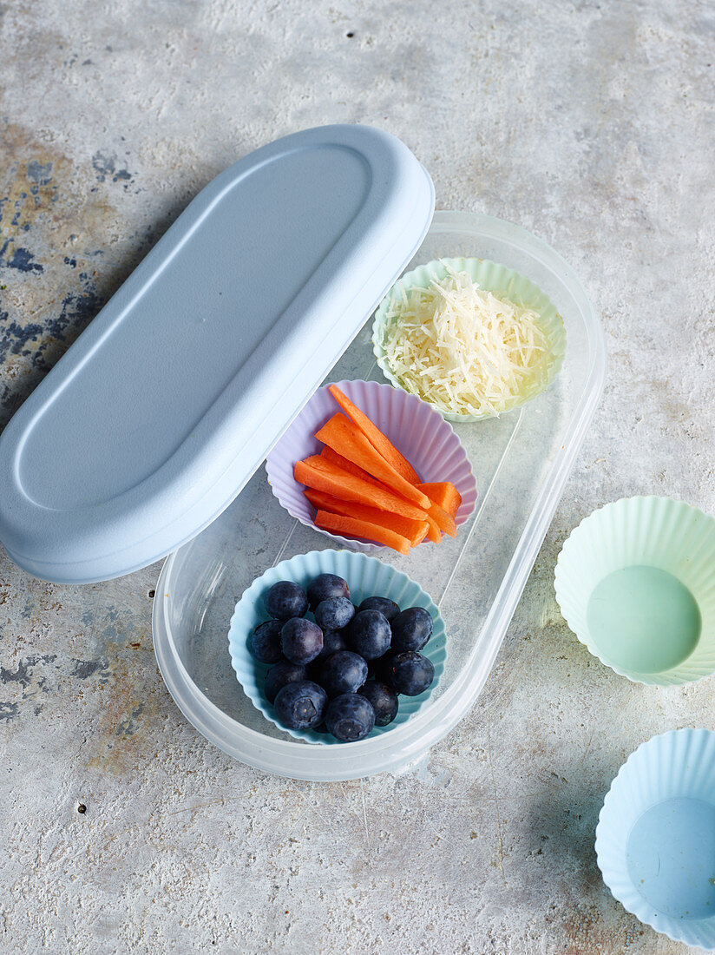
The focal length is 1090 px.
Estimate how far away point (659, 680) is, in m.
0.346
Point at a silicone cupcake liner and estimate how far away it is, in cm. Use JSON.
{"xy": [360, 589], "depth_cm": 36.1}
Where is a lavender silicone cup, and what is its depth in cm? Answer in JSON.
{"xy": [399, 430], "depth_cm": 38.7}
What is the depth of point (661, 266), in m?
0.433
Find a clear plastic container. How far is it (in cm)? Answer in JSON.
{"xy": [443, 571], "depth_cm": 37.5}
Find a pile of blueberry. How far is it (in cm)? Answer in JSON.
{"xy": [339, 656], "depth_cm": 33.3}
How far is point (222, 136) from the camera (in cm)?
44.4
